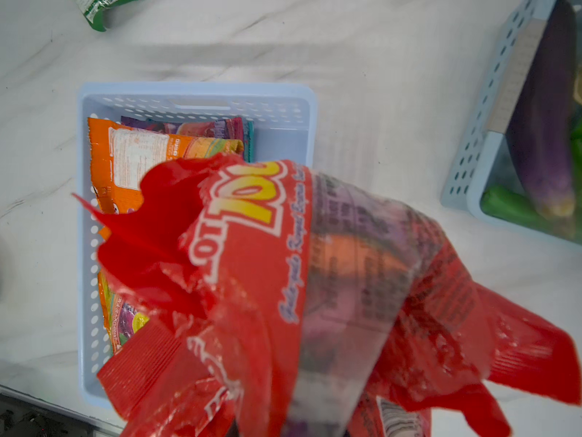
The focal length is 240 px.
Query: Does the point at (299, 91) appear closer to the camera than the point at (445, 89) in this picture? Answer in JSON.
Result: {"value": true}
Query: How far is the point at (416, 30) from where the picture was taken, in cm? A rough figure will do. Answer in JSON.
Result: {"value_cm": 27}
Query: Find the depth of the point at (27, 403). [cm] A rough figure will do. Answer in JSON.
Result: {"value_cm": 40}
